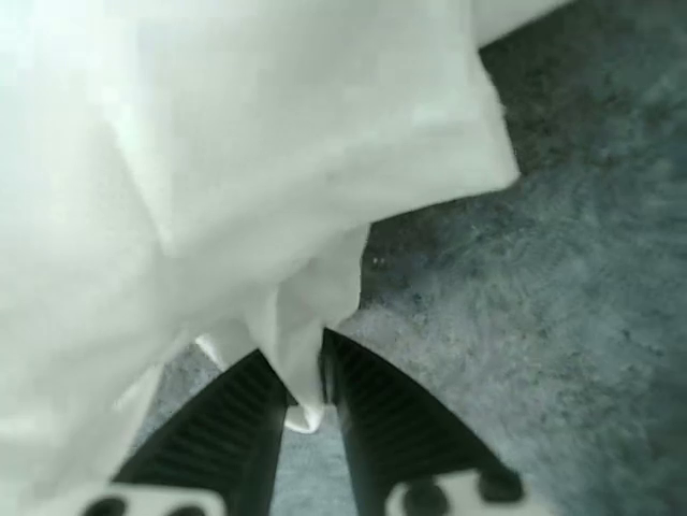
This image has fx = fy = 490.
### Compute the depth of the surface at x=554, y=376 in camera coordinates. Roughly is fine.
About 14 centimetres.

### Give me the depth of the surface at x=673, y=392. Roughly is fine.
About 15 centimetres.

### What's the difference between how far the surface at x=556, y=391 is and how far the surface at x=495, y=219 is from the camera? Roughly is fine.
About 2 centimetres.

### The surface at x=600, y=347 — depth? Roughly is fine.
About 14 centimetres.

### Could you estimate how far the surface at x=399, y=467 is from the camera? Roughly is fine.
About 8 centimetres.

### Estimate the distance between the camera and the surface at x=523, y=355. Roughly is fine.
About 14 centimetres.

### Distance from the surface at x=495, y=219 to the surface at x=600, y=347? Roughly is fine.
About 5 centimetres.

